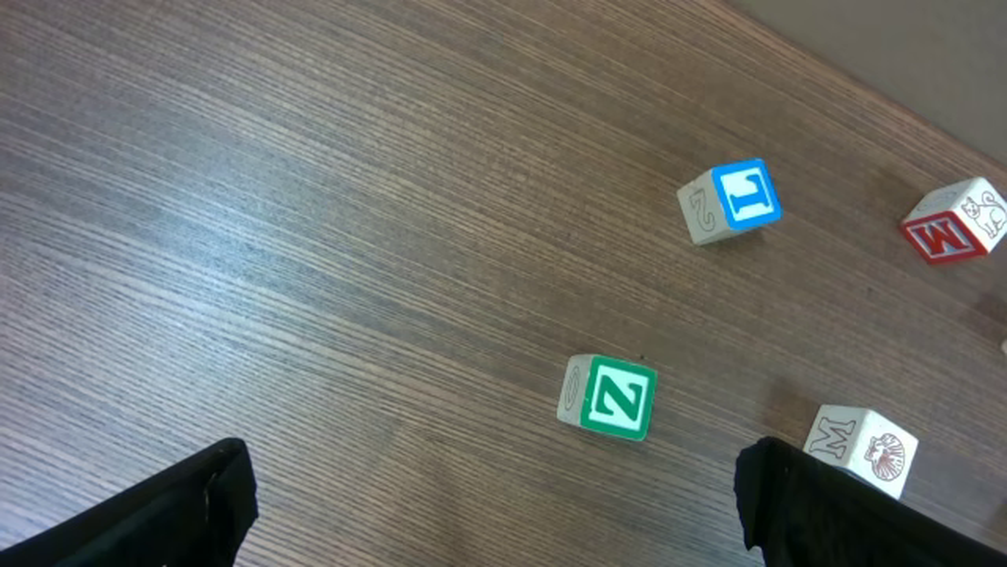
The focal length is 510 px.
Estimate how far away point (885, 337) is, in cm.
27.7
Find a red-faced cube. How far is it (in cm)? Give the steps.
Position in the image: (952, 227)
Edges: (947, 188), (964, 257)
Size in pixels = sqrt((964 - 947)**2 + (257 - 188)**2) = 71 px
Real size ~ 3.8 cm
Depth = focal length * real size / size in pixels = 510 * 3.8 / 71 = 27.3 cm
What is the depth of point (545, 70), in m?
0.266
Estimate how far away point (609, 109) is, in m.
0.269
